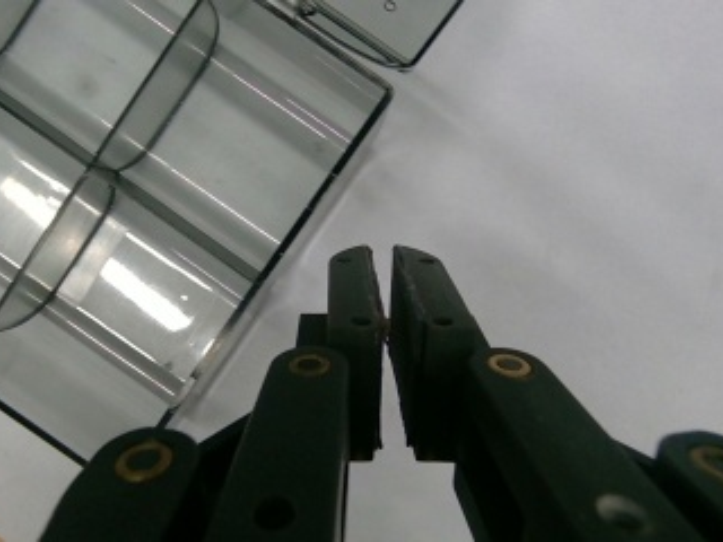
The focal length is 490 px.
[request] Find the distance between the point at (382,136) and the camera. Measure in centimetres.
[reply] 16.4 cm
[request] how far away is the point at (224,105) from the point at (430,64)
Measure in centimetres.
[reply] 6.9 cm
[request] If I'm looking through this camera, how far away is the point at (66,348)? Measure in centimetres.
[reply] 16.3 cm
